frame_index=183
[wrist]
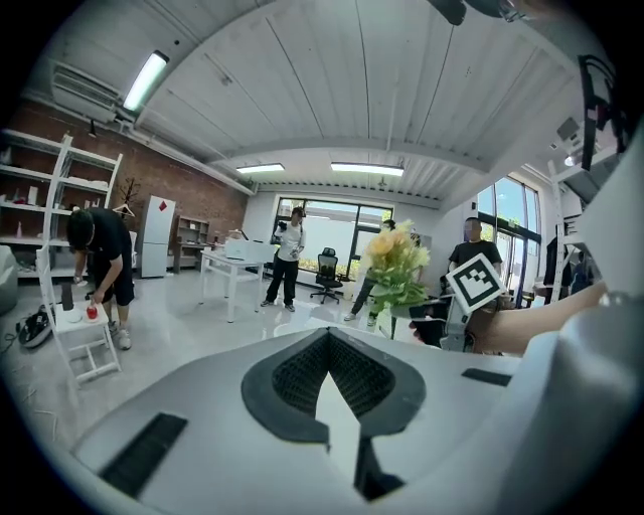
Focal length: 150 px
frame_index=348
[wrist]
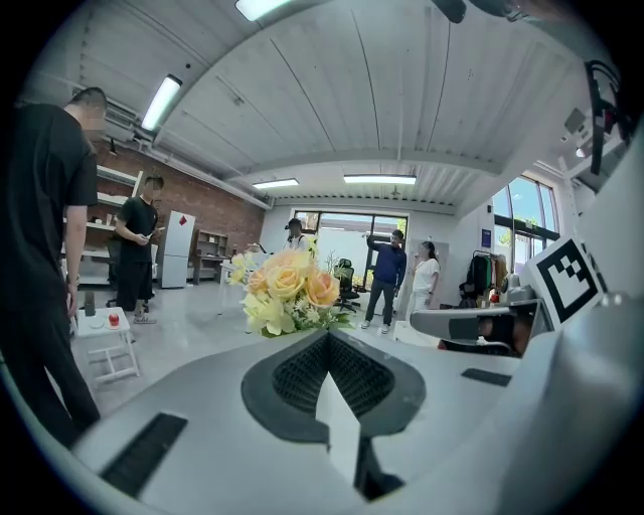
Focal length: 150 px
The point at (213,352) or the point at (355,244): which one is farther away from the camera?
the point at (355,244)
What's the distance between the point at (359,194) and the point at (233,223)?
3.49m
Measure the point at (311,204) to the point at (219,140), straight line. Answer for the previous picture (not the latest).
2.84m
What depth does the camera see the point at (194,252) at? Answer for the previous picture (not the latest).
3.08m
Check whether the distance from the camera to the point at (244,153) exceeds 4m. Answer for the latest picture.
nope
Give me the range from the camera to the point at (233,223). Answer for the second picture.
3.81m
